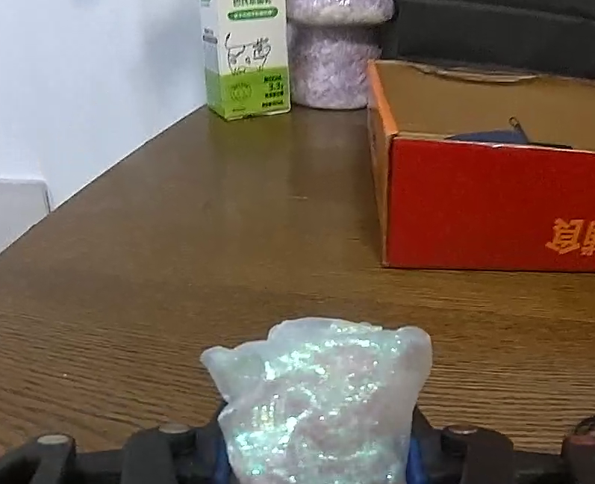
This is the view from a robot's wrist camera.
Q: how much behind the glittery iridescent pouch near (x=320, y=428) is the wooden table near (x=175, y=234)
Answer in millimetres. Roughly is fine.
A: 229 mm
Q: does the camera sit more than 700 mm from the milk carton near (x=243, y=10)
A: No
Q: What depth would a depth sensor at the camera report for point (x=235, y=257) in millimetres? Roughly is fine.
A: 307 mm
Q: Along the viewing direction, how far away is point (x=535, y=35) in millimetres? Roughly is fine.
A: 496 mm
